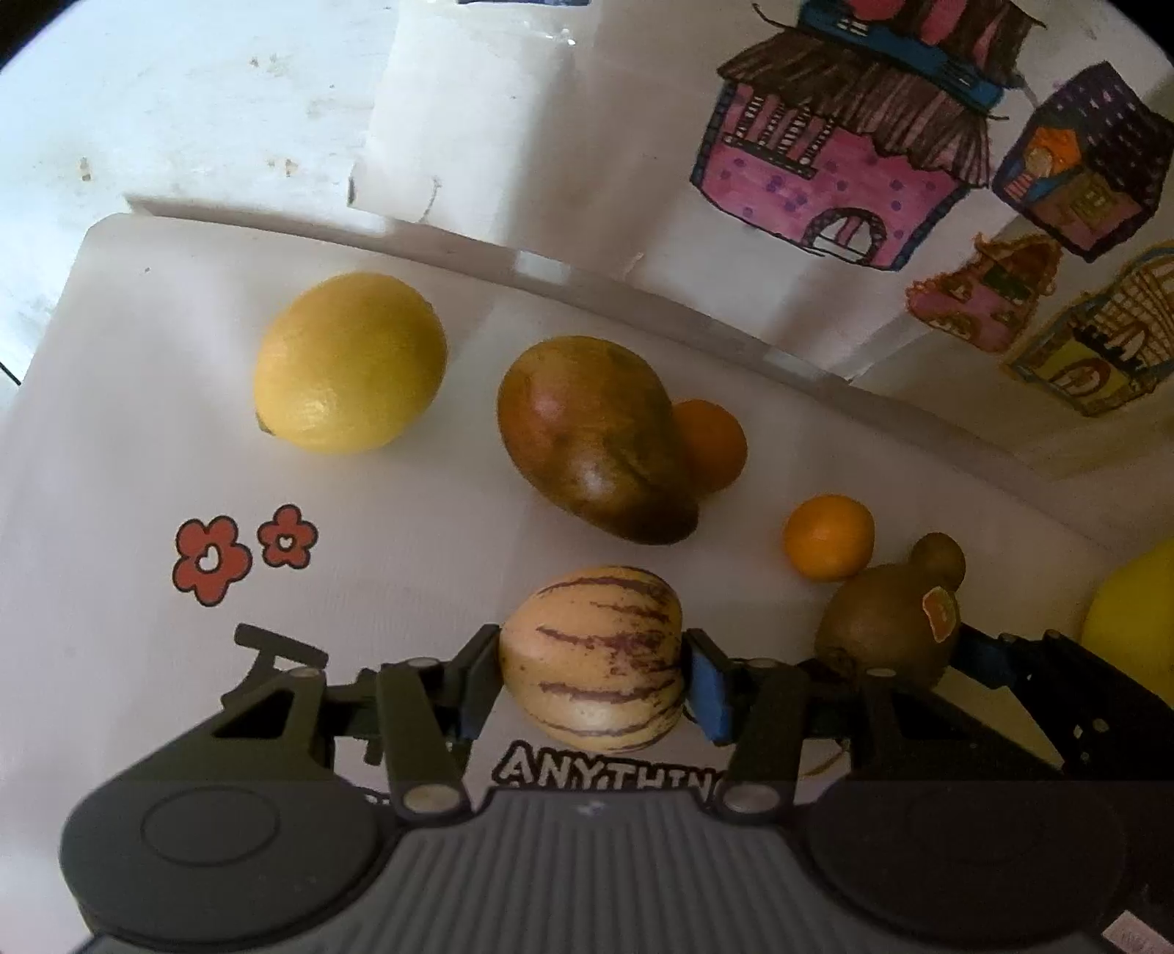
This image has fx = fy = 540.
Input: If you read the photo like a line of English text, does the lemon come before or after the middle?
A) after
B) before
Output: B
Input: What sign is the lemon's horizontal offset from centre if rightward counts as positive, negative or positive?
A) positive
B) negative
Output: B
